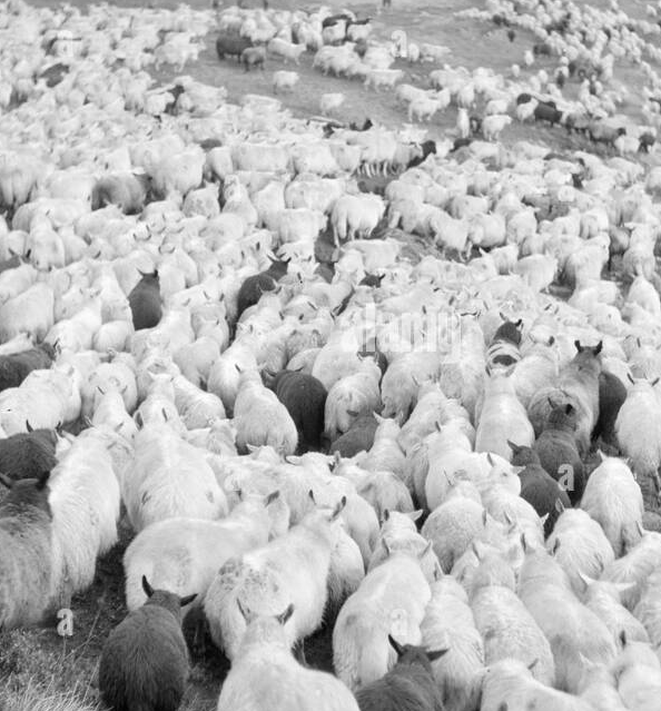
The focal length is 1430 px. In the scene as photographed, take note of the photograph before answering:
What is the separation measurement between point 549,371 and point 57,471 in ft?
15.2

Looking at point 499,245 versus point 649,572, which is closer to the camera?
point 649,572

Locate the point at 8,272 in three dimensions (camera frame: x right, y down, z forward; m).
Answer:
(-2.63, -0.68, 11.84)

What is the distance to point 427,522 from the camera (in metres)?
8.40

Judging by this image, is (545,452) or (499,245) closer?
(545,452)

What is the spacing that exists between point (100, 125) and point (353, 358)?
23.2 feet

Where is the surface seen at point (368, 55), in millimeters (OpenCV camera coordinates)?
(605, -4680, 22369)

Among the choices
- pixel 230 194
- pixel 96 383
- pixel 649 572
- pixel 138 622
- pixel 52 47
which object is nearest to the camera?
pixel 138 622

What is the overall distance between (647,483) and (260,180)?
258 inches

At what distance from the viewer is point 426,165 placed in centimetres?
1730

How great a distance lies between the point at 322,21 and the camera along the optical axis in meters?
24.1

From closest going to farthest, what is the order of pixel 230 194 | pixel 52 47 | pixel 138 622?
pixel 138 622 → pixel 230 194 → pixel 52 47

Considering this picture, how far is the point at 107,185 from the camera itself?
1472cm

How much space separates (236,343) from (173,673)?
5.10 meters

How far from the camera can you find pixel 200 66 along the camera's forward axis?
21372 mm

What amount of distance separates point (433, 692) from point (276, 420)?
376 centimetres

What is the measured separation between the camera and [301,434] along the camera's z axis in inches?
415

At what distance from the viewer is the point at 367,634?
22.4ft

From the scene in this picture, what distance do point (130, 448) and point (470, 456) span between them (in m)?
2.14

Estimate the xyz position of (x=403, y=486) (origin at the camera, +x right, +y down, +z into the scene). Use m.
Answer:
(0.46, 0.82, 8.88)

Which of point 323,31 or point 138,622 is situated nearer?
point 138,622

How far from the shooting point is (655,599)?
768cm

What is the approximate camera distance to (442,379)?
425 inches
